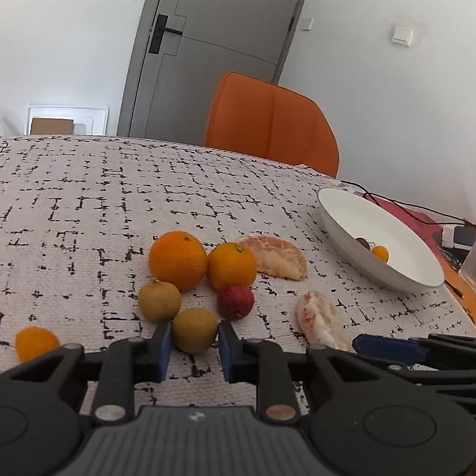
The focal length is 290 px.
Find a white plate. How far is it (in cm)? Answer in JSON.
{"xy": [413, 270], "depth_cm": 32.1}
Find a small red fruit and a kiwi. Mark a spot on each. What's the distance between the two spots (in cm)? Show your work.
Small red fruit: pixel (234, 300), depth ≈ 18.8 cm
Kiwi: pixel (193, 324), depth ≈ 14.8 cm
Gap in the image plane ≈ 2.7 cm
Depth gap = 18.8 - 14.8 = 4.0 cm
Straight-line distance = sqrt(gap in the image plane^2 + depth gap^2) = sqrt(2.7^2 + 4.0^2) = 4.8 cm
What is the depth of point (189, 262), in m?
0.19
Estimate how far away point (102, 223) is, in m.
0.24
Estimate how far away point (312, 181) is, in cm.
49.2
